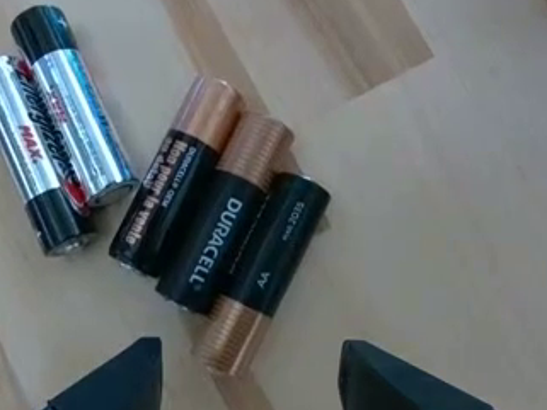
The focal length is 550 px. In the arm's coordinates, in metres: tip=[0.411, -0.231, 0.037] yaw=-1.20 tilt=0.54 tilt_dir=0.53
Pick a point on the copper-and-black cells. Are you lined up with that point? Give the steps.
Copper-and-black cells: at (227, 240)
Spot straight below the gripper: (258, 368)
Gap right in the picture ≈ -0.006 m
Gap up in the picture ≈ 0.028 m
Picture right, in the arm's axes = (cos(yaw), sin(yaw)) = (cos(-1.20), sin(-1.20)) = (0.362, -0.932)
Picture up, in the arm's axes = (-sin(yaw), cos(yaw)) = (0.932, 0.362)
Move = gap right × picture right + gap up × picture up = -0.006 × (0.362, -0.932) + 0.028 × (0.932, 0.362) = (0.024, 0.016) m
New position = tip + move = (0.411, -0.231) + (0.024, 0.016) = (0.435, -0.215) m
Length of the move = √(0.024² + 0.016²) = 0.029 m
Lined up (within 0.02 m)? 0.029 ≥ 0.02, so no
